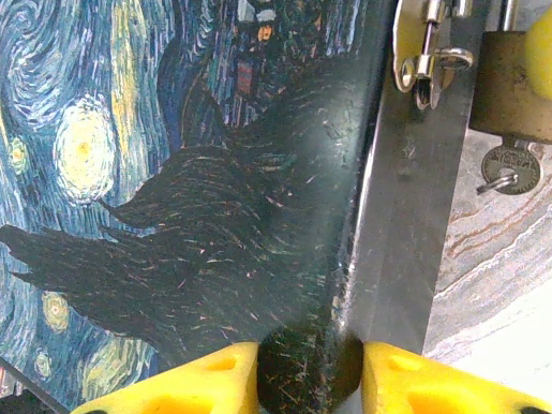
Compare the depth of the point at <181, 307> and the point at <42, 150>; which is closer to the camera? Answer in a sentence.
=> Between the point at <181, 307> and the point at <42, 150>, the one that comes first in depth is the point at <181, 307>.
how far away is the point at <42, 150> from the point at <198, 365>
Report lengths in inches. Answer in a sentence.
=> Measured point to point, the point at <198, 365> and the point at <42, 150> are 4.0 inches apart.
What distance separates the point at <279, 27> from the camera, in inches? Answer in a sentence.
=> The range from the camera to the point at <279, 27> is 3.3 inches.
Work out how far the point at <279, 27> is from the point at <181, 307>. Report lengths in inches. Answer in a sentence.
=> distance from the point at <279, 27> to the point at <181, 307> is roughly 2.7 inches
Determine the distance from the point at <518, 351> to the point at <325, 80>. Report lengths in inches. Answer in a sentence.
=> From the point at <518, 351> to the point at <325, 80> it is 4.6 inches.
